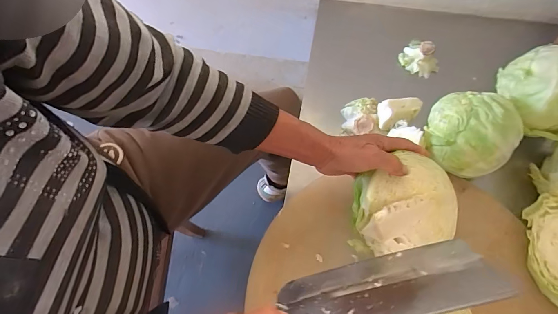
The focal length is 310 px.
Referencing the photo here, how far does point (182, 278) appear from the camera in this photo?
34.59 inches

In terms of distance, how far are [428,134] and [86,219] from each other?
0.448m

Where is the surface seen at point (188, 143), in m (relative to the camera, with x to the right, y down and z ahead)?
(-0.142, -0.021, 0.493)

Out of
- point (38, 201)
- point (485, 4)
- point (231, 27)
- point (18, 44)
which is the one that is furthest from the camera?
point (231, 27)

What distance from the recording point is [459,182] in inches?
19.09

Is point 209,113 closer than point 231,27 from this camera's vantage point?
Yes

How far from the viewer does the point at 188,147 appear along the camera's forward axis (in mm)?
493

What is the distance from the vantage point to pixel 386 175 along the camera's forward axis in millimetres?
388

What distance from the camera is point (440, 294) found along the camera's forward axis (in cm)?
27.5

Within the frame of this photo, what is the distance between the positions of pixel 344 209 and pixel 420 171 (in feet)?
0.399

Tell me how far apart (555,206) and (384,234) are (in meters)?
0.242

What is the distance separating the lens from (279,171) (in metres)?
0.741

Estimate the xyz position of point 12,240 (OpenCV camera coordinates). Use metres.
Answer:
(-0.161, 0.051, 0.190)

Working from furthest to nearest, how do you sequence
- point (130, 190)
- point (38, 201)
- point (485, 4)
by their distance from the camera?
1. point (485, 4)
2. point (130, 190)
3. point (38, 201)

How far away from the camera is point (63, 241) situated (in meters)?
0.224

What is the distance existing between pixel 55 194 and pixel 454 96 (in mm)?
512

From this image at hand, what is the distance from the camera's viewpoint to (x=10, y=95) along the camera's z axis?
0.553 feet

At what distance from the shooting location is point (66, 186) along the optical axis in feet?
0.723

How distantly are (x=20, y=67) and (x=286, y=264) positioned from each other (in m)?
0.365

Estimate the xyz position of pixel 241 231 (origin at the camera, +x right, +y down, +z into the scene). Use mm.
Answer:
(-112, 222, 931)

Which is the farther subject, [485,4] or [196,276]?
[196,276]

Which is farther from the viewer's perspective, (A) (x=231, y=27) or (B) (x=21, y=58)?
(A) (x=231, y=27)

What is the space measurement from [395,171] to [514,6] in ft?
1.719
